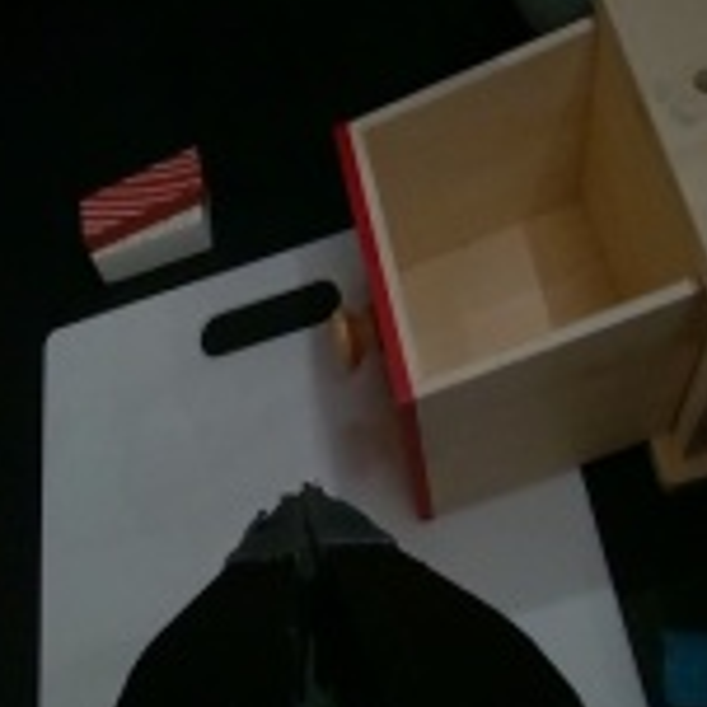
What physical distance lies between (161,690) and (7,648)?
0.338 m

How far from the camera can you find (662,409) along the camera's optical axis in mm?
337

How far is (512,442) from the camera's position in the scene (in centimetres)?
32.6

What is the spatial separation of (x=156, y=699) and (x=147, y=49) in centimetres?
53.7

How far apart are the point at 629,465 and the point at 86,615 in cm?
27.4

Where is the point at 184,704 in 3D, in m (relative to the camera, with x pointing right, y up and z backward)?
(-0.018, -0.028, -0.075)

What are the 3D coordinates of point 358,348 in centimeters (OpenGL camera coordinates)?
(0.1, 0.1, -34.2)

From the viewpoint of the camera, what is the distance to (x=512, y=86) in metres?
0.356

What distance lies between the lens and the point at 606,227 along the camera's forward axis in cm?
38.7

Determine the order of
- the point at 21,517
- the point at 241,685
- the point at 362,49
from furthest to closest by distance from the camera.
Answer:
the point at 362,49 > the point at 21,517 > the point at 241,685

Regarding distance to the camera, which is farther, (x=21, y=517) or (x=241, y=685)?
(x=21, y=517)

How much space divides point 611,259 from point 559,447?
0.299 ft

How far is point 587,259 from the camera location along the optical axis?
400mm

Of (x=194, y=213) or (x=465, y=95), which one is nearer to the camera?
(x=465, y=95)

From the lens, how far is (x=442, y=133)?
361 mm

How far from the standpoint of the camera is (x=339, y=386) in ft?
1.306

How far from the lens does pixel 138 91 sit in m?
0.537
